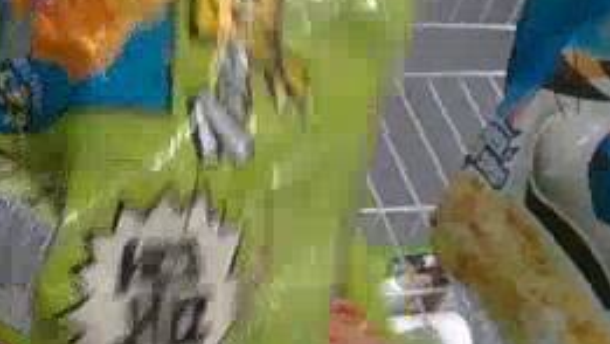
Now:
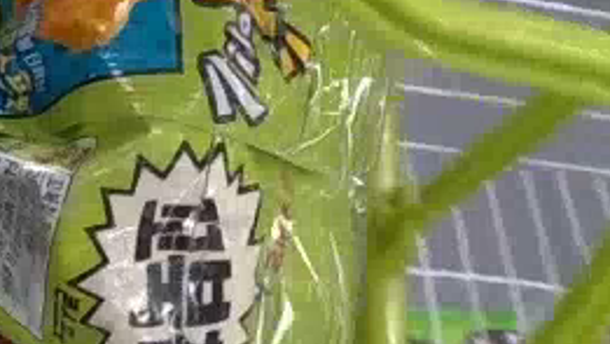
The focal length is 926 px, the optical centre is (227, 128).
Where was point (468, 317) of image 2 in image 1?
[389, 249]
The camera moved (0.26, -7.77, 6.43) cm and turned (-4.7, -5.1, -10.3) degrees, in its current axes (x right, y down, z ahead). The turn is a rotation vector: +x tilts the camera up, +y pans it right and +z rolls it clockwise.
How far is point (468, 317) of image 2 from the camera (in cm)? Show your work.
Same point in image 1: (389, 249)
Lens distortion: small
Without the rotation = (389, 249) rotated by (4.7, 5.1, 10.3) degrees = (455, 209)
Parallax in y = 209 − 317 = -108 px
Pixels from centre = 209 − 128 = 81 px
Depth = (focal length × move down − pixels from centre × move ahead) ÷ parallax = (926 × (-7.77) − 81 × 6.43) ÷ (-108) = (-7195.02 − 520.83) ÷ (-108) = -7715.85 ÷ (-108) = 71.4 cm
